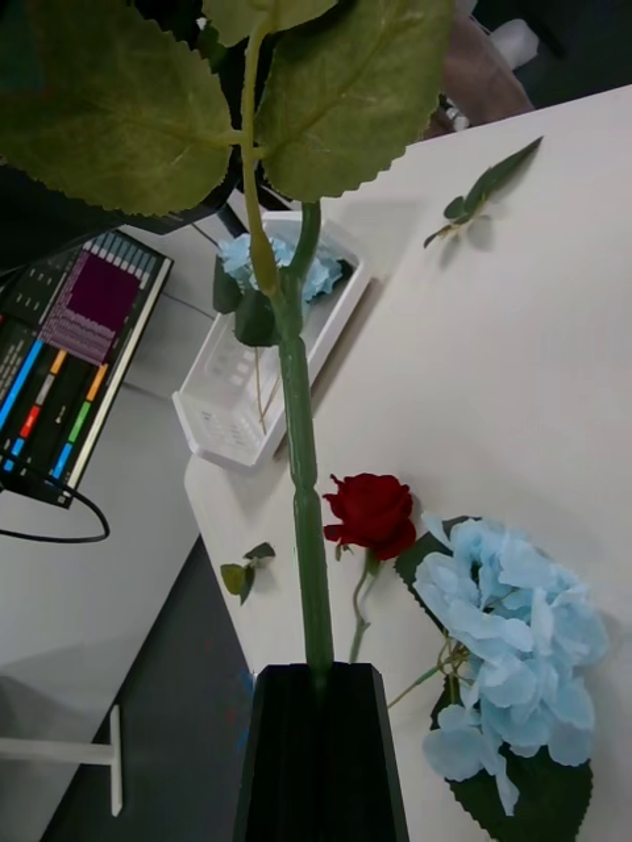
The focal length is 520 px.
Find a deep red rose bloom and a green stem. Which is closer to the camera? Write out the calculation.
Deep red rose bloom: pixel (381, 516), depth ≈ 47.2 cm
Green stem: pixel (433, 671), depth ≈ 38.6 cm
Depths: 38.6 < 47.2
Closer to the camera: green stem
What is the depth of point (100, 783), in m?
2.765
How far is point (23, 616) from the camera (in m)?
2.545
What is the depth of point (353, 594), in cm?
52.3
